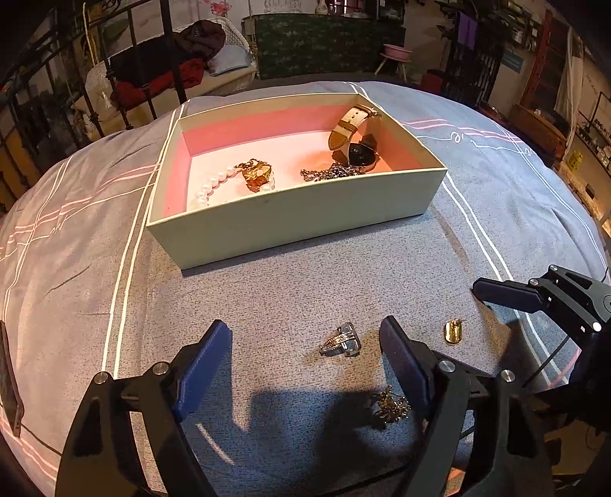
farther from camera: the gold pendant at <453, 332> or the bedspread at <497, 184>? the bedspread
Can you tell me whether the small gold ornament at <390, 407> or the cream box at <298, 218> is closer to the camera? the small gold ornament
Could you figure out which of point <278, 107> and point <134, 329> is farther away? point <278, 107>
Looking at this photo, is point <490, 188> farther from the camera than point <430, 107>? no
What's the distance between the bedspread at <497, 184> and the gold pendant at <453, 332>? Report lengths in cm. 22.0 centimetres
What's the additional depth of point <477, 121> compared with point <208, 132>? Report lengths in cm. 10.5 centimetres
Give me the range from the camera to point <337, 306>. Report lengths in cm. 13.3 centimetres
